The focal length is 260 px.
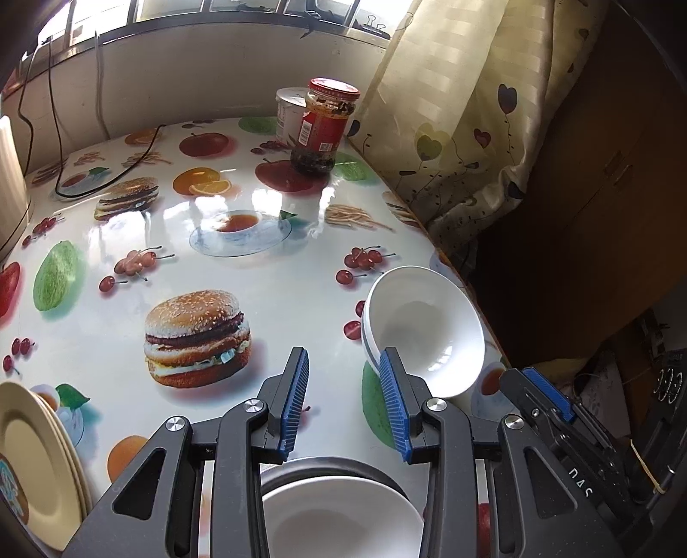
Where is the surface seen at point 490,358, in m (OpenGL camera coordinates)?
(0.177, -0.084, -0.268)

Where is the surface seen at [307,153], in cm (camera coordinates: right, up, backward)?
(-4.6, 18.1, -32.2)

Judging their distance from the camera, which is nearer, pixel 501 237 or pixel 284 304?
pixel 284 304

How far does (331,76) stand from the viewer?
42.4cm

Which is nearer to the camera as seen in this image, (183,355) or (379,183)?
(183,355)

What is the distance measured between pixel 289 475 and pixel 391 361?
98 millimetres

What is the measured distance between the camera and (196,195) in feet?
0.883

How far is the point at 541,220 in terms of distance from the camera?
0.681 metres

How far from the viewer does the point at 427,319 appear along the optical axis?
8.89 inches

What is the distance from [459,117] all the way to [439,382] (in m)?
0.446

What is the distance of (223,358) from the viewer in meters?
0.189

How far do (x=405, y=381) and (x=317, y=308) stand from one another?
0.513ft

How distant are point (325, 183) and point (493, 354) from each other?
1.041ft

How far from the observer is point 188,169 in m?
0.290

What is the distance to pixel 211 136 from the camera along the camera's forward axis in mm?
348

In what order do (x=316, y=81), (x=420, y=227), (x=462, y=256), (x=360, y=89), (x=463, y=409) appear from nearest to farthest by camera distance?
(x=463, y=409) → (x=316, y=81) → (x=420, y=227) → (x=360, y=89) → (x=462, y=256)

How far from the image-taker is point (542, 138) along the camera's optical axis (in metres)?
0.576

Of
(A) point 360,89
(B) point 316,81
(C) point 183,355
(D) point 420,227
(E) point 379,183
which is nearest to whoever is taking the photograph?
(C) point 183,355

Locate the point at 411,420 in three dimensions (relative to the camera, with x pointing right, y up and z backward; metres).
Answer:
(0.021, -0.041, -0.072)

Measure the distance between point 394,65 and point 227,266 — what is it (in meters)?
0.462

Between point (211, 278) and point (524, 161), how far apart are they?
0.543 m

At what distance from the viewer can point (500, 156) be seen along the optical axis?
0.463m

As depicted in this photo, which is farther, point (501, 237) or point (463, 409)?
point (501, 237)
